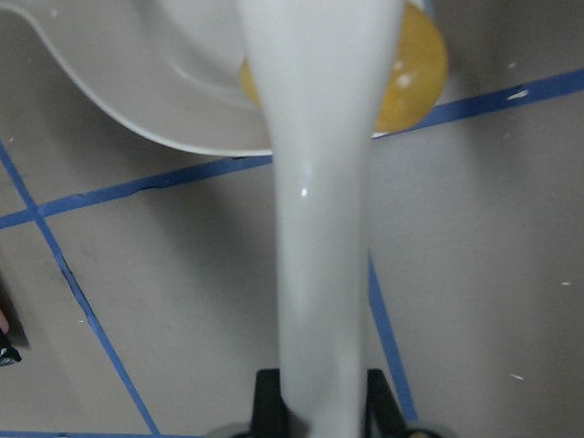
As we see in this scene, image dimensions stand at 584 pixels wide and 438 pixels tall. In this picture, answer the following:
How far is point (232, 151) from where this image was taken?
254mm

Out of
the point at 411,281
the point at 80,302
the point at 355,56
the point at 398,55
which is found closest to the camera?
the point at 355,56

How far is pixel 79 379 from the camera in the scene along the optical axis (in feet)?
1.51

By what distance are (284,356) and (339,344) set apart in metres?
0.01

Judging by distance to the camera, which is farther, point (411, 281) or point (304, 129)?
point (411, 281)

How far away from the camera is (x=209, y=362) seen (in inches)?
15.72

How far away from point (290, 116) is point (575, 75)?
0.18 meters

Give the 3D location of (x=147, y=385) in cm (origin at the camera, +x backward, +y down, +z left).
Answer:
(-43.5, 14.4, 12.5)

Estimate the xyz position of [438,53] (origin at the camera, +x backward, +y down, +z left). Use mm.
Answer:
(-208, -68, -60)

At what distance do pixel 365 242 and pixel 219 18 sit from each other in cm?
18.6

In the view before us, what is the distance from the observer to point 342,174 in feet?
0.41

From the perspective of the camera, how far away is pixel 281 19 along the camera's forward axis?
117mm

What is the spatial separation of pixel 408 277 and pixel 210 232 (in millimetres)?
131

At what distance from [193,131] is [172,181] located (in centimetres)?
7.0

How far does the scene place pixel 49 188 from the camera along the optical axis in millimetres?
365

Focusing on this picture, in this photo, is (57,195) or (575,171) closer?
(575,171)

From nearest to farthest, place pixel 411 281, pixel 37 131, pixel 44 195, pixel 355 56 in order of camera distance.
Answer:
pixel 355 56, pixel 411 281, pixel 37 131, pixel 44 195

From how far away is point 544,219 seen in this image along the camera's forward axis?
0.27 m

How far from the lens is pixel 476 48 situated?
24.4 centimetres

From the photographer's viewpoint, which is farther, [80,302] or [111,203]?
[80,302]

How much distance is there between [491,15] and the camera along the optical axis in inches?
9.31

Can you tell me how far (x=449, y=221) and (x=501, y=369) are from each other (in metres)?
0.11

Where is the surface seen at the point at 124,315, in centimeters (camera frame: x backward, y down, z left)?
(-40.4, 7.8, 13.4)
